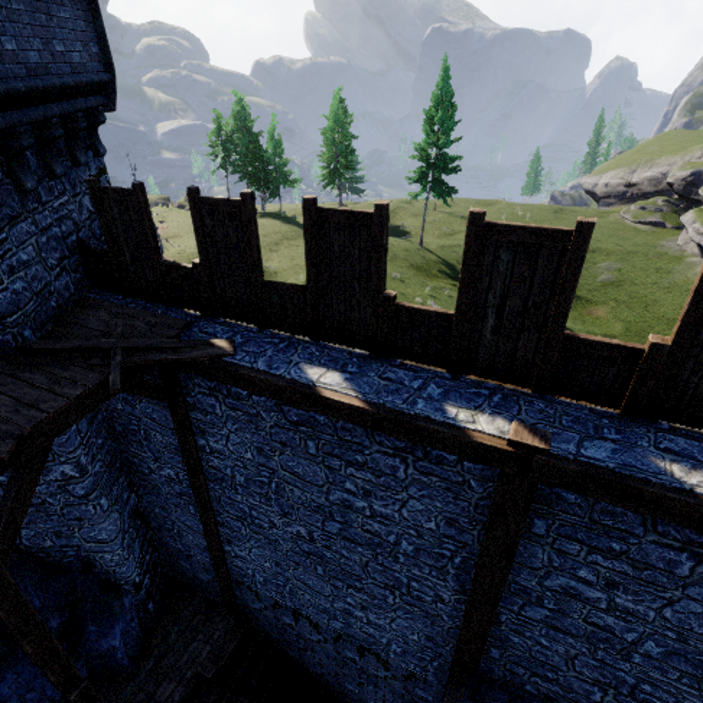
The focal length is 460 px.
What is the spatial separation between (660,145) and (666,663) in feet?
230

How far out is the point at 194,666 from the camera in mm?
9769

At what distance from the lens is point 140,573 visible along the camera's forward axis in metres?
9.85

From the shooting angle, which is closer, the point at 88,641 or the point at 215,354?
the point at 215,354

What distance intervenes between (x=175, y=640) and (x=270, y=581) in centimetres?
339

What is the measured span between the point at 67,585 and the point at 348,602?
5.95m

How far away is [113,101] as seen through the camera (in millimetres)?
8982

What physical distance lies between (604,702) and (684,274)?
44914 mm

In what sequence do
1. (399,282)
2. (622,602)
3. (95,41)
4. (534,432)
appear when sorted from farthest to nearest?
(399,282) > (95,41) > (622,602) > (534,432)

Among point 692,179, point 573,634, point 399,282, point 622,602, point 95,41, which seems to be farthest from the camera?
point 692,179

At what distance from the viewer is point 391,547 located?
22.5ft

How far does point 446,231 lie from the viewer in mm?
53844

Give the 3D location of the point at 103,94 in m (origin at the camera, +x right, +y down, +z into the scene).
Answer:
(-4.87, -4.99, 8.80)

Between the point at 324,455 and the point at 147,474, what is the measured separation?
193 inches

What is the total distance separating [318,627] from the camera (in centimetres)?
925

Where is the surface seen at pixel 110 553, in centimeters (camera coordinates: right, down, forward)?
(-496, 415, 885)

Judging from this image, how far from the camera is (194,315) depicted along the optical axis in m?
7.55

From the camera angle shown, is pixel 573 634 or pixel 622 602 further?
pixel 573 634

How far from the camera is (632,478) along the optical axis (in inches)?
183

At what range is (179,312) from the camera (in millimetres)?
7642

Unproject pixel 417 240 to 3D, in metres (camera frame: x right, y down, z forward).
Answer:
(6.51, -11.25, 48.82)

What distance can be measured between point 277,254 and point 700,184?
4355 centimetres

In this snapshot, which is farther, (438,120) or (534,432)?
(438,120)
